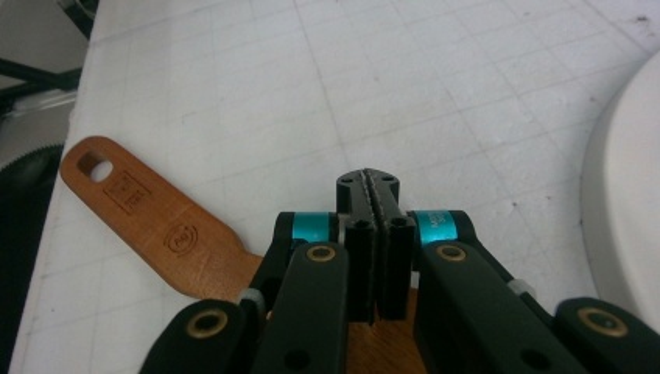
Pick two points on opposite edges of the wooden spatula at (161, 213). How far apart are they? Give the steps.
Physical span ~ 2.4 cm
Endpoints: (134, 250), (179, 190)
Span in pixels = sqrt((179 - 134)**2 + (250 - 190)**2) = 75 px
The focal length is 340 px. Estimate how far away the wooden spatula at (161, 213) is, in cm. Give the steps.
Distance = focal length * physical span / span in pixels = 340 * 2.4 / 75 = 10.9 cm
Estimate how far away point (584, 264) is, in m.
0.10
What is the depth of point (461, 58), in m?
0.14
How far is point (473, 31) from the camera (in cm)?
15.3
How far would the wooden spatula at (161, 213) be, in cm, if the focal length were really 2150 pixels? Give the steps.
Distance = focal length * physical span / span in pixels = 2150 * 2.4 / 75 = 68.8 cm
